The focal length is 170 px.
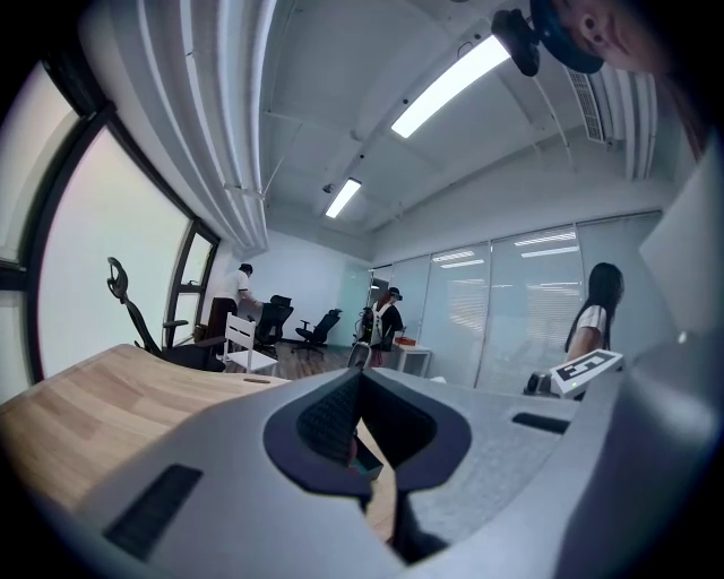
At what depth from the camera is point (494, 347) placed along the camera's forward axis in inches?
66.14

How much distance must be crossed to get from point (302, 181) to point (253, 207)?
1769 mm

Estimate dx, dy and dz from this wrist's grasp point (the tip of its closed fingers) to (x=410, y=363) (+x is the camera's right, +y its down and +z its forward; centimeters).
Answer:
(85.9, 128.8, 263.5)

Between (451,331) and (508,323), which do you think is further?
(451,331)

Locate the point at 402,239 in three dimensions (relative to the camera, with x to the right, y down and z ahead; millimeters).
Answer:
(984, -1117, 3841)

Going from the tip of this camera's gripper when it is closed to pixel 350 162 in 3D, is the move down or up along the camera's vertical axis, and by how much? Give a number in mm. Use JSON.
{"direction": "up", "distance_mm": 1980}

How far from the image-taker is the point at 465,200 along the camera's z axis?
2.45m

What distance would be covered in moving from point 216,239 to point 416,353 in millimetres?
3603

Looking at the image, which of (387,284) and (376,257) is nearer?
(387,284)

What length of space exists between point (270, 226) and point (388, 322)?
344.1cm

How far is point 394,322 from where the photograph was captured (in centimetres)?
215.6

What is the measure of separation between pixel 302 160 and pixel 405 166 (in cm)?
170.8

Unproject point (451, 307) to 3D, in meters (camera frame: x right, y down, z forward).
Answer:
(1.391, 0.310, 2.387)

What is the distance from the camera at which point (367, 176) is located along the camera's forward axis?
2.74 m

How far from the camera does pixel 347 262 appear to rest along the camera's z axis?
453.1 cm

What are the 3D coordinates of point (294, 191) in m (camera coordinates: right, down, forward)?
(-1.420, -2.067, 3.280)

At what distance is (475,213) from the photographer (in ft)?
7.43

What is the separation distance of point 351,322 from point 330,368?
5.541ft

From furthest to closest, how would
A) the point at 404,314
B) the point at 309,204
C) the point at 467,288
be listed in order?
the point at 309,204 → the point at 404,314 → the point at 467,288

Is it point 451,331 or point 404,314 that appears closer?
point 451,331

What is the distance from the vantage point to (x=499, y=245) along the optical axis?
1884 millimetres

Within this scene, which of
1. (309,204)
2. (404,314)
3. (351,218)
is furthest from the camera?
(351,218)

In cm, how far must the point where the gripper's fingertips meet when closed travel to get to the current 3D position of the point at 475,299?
251.7

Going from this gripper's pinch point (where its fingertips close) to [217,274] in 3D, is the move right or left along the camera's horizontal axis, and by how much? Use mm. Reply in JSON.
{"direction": "left", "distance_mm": 2393}

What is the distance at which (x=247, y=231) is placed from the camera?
2428 millimetres

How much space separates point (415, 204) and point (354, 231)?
1.90m

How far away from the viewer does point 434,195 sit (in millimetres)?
3112
